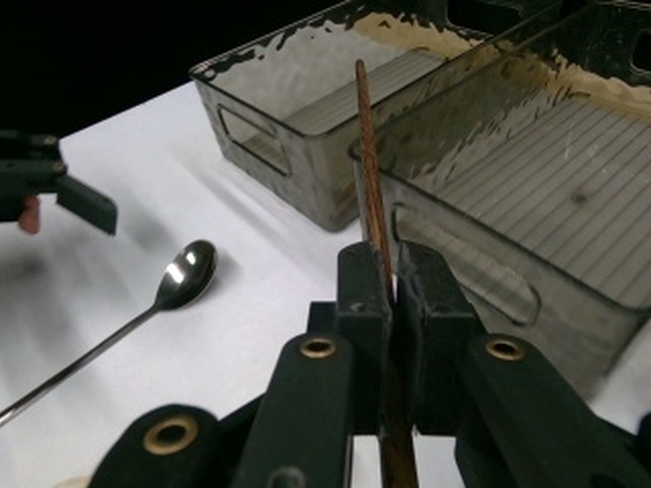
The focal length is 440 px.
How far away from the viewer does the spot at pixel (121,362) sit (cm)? 25.5 cm.
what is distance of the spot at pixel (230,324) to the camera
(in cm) 26.1 cm.
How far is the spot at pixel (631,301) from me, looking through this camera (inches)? 9.0 in.
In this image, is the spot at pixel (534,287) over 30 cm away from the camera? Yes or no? No.
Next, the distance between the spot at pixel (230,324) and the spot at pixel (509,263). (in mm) 160 mm.
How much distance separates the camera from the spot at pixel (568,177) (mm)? 300 mm.
